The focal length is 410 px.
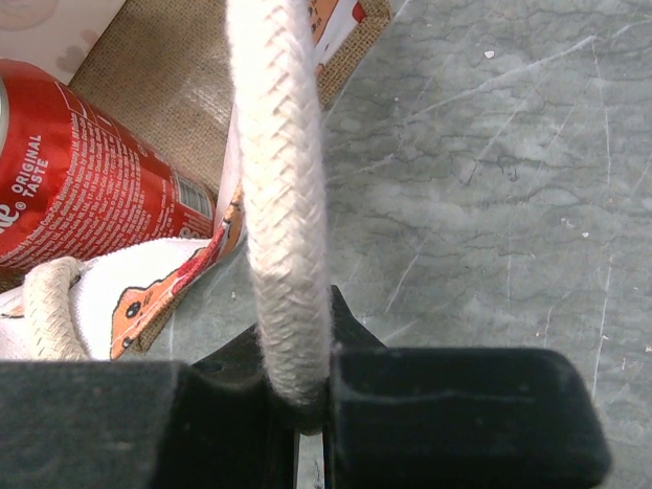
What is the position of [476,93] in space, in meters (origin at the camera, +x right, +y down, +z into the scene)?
(0.072, -0.072, 0.193)

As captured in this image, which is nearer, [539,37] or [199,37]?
[539,37]

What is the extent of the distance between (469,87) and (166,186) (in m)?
0.144

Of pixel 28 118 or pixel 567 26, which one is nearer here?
pixel 28 118

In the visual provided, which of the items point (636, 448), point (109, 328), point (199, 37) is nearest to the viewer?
point (109, 328)

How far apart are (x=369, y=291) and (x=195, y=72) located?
5.80 inches

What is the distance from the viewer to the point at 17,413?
31 millimetres

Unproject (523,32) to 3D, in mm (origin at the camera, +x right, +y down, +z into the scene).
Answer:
(93, -100, 190)

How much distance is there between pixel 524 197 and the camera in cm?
18.8

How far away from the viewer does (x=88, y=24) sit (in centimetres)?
21.7

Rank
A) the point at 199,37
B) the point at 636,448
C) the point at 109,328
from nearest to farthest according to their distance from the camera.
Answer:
the point at 109,328
the point at 636,448
the point at 199,37

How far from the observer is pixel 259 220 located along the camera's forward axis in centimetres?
4.8

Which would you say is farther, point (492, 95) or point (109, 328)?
point (492, 95)

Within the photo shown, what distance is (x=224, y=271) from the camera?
214 mm

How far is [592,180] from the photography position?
18.3 cm

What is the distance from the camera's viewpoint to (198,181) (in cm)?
20.4

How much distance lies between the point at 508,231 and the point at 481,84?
0.071 meters

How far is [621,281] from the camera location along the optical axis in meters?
0.180

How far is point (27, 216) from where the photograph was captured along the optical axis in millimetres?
111

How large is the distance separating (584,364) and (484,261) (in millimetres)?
64

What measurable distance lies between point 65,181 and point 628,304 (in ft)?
0.729

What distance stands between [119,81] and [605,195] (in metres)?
0.254

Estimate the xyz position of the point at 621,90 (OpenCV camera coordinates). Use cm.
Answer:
(13.4, -7.0, 18.2)
